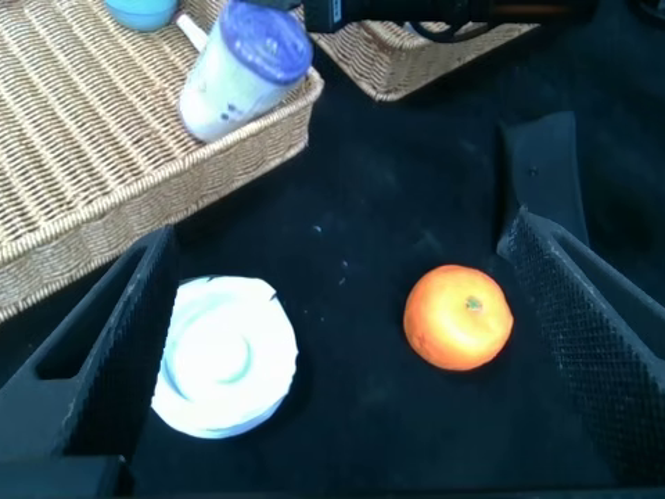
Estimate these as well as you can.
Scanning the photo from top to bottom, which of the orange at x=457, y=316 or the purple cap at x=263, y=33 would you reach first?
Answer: the purple cap
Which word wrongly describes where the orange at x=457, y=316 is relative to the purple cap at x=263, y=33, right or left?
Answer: left
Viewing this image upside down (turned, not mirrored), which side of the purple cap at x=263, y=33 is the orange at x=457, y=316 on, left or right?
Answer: left
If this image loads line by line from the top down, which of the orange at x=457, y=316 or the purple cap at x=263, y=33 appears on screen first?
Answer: the purple cap
